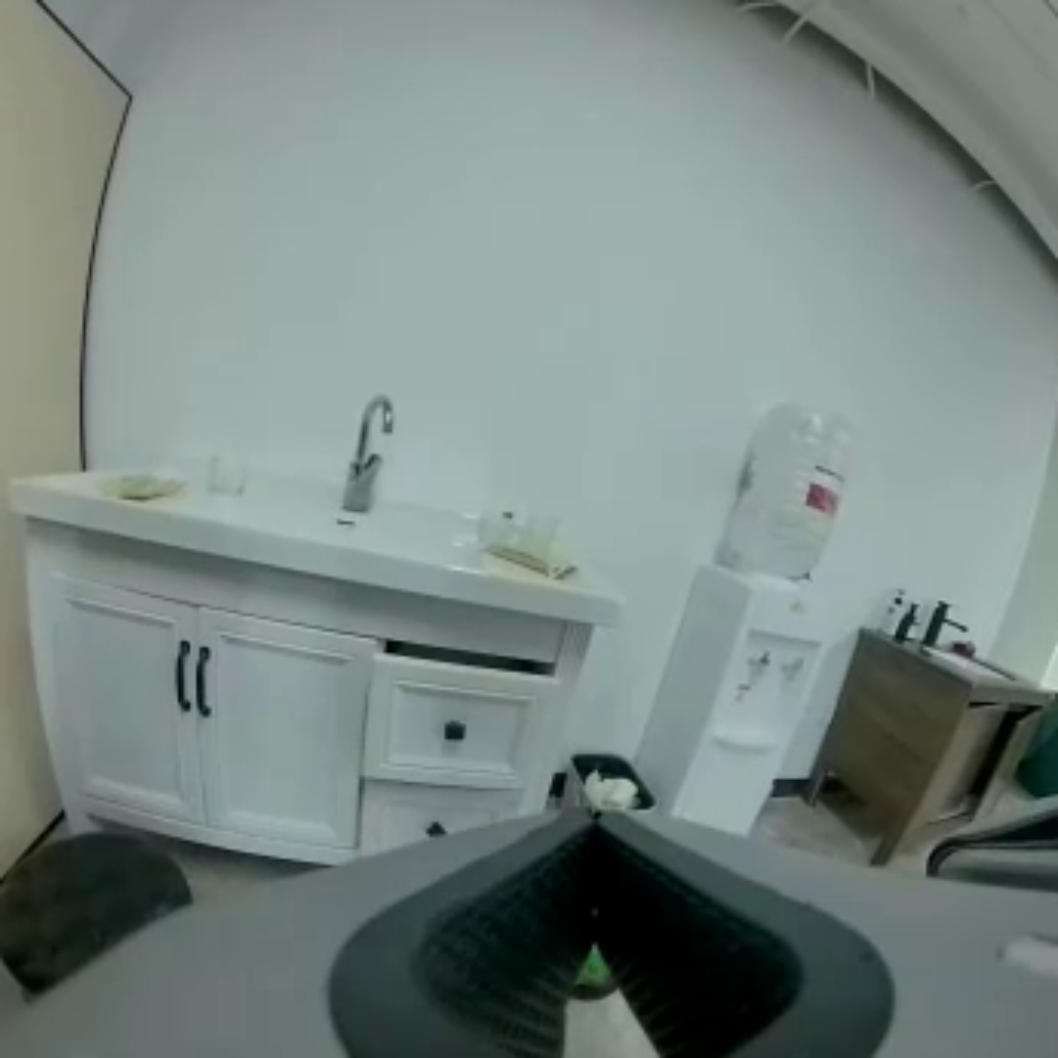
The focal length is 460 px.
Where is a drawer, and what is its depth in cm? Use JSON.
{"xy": [461, 725], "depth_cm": 68.7}
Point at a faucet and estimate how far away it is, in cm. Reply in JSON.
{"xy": [360, 486], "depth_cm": 92.0}
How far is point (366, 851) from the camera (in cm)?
75.9
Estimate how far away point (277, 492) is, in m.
0.947
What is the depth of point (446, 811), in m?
0.780
